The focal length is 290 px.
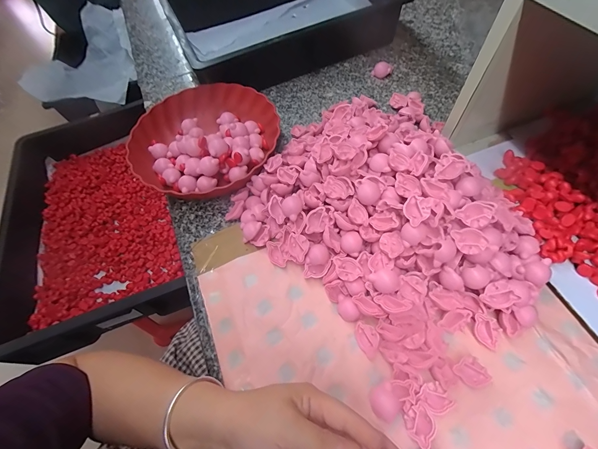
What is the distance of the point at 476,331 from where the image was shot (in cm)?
31.8

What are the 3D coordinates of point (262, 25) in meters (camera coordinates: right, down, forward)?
(-0.086, -0.472, 0.679)

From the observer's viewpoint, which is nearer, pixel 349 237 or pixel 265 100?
pixel 349 237

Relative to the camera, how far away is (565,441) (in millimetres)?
273

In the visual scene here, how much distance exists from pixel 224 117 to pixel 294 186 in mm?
202

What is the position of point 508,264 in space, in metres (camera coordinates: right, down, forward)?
(0.232, 0.045, 0.317)

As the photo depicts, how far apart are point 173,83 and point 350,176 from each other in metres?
0.460

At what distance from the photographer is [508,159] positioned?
41.3 cm

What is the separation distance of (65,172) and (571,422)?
42.90 inches

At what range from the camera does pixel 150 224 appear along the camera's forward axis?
0.715m

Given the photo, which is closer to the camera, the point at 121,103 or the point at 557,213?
the point at 557,213

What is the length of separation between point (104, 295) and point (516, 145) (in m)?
0.826

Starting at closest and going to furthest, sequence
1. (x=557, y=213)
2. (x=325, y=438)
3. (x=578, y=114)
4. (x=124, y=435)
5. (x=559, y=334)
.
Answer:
(x=325, y=438)
(x=124, y=435)
(x=559, y=334)
(x=557, y=213)
(x=578, y=114)

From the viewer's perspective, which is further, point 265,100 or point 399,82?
point 399,82

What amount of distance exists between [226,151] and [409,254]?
294mm

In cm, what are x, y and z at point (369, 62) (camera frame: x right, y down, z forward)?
(14.5, -33.4, 59.3)

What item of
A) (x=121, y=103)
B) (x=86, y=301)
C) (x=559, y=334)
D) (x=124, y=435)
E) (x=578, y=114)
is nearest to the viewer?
(x=124, y=435)

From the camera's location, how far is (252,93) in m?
0.501

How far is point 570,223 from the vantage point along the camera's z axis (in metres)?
0.356

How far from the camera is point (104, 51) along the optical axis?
3.440 ft

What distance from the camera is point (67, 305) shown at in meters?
0.614

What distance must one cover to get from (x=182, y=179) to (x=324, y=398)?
354 mm

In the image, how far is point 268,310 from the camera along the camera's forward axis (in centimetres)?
35.5
